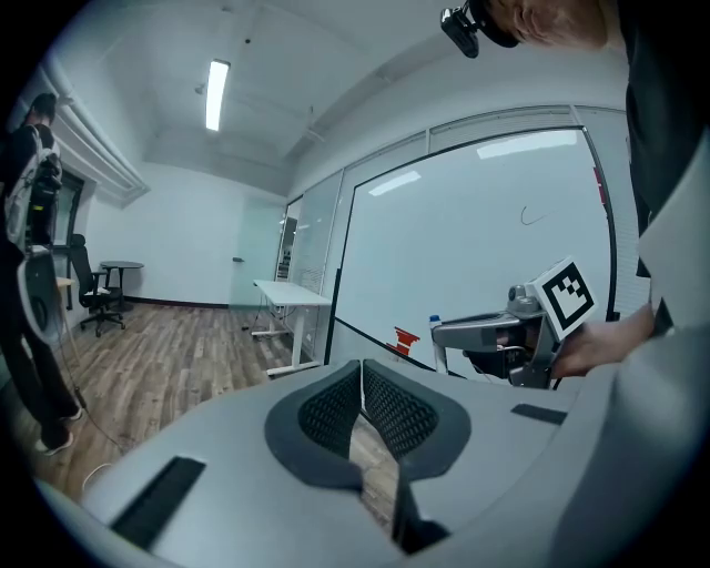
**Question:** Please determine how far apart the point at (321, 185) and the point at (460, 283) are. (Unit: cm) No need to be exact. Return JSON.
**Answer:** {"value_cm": 238}

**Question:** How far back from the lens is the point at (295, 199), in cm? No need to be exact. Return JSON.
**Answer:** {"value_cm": 288}

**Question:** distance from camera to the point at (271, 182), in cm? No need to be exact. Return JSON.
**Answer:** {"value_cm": 295}

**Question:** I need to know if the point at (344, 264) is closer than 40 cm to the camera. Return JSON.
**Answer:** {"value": false}

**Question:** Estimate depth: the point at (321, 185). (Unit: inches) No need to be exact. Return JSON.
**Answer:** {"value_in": 87}

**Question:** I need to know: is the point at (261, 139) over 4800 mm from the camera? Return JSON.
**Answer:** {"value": false}

